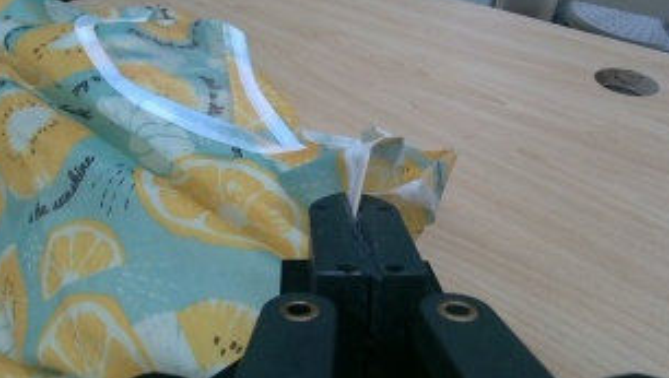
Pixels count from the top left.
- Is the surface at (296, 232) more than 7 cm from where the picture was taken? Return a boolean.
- True
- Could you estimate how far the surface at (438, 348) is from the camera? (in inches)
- I'd say 2.5 in.
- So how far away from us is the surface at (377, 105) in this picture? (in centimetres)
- About 38.3 cm.
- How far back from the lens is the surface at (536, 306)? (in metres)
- Close to 0.239 m.
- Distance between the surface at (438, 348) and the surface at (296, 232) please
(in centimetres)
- Estimated: 9.4 cm.
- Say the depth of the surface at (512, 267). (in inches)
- It's 10.2 in away.
